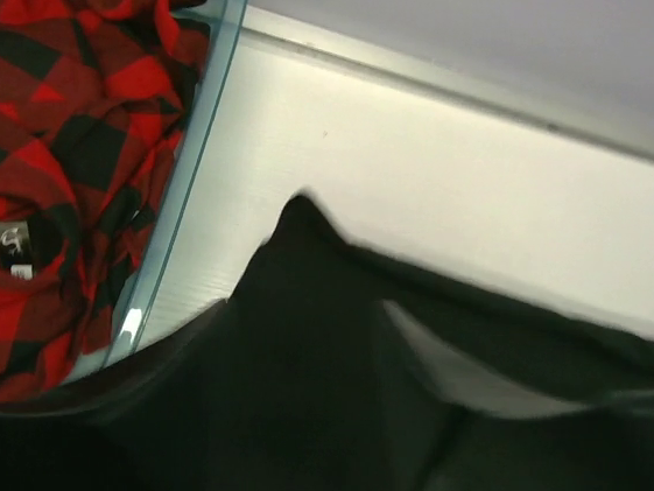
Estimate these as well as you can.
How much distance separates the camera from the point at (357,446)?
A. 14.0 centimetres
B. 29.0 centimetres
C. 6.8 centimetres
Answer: B
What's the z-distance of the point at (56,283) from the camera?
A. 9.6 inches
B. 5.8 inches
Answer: A
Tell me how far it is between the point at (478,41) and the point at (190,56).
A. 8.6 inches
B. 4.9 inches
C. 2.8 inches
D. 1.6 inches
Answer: A
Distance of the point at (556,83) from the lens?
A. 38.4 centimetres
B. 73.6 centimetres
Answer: A
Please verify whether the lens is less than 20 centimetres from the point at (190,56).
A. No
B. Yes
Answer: A
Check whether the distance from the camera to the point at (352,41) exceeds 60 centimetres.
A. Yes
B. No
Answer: B
